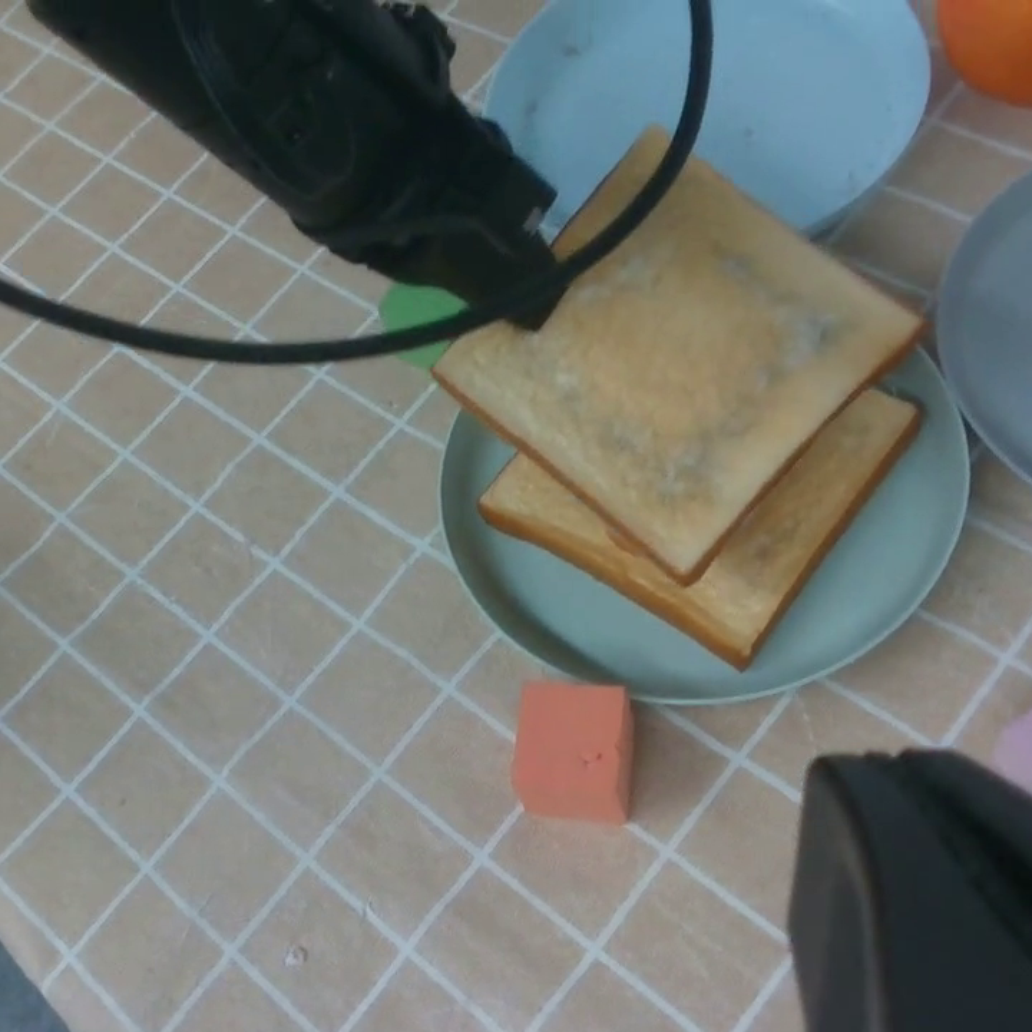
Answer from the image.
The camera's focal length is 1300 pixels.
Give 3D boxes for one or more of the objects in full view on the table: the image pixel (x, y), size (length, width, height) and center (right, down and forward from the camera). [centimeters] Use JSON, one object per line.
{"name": "orange block", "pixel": [574, 747], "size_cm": [3.8, 3.6, 3.4], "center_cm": [2.1, 8.1, 43.8]}

